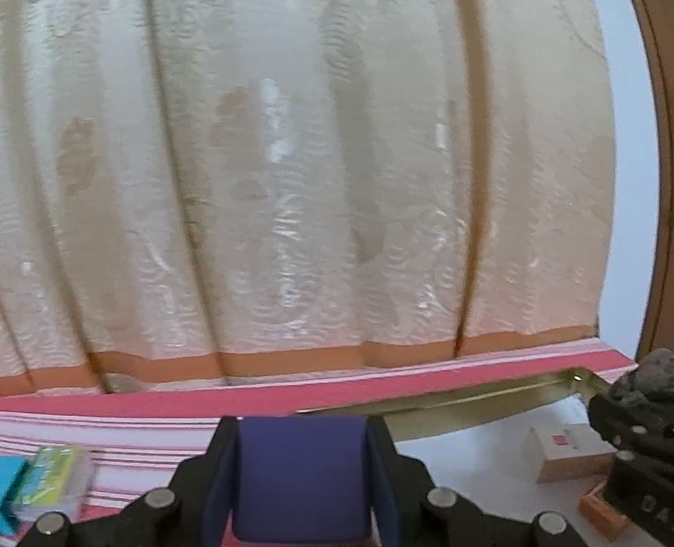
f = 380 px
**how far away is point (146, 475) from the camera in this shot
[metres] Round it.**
0.24

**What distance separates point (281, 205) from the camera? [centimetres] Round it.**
34

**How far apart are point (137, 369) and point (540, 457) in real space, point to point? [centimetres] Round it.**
40

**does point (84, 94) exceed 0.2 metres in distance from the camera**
Yes.

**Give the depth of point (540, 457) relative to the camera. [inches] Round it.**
9

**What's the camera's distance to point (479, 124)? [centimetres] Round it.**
35

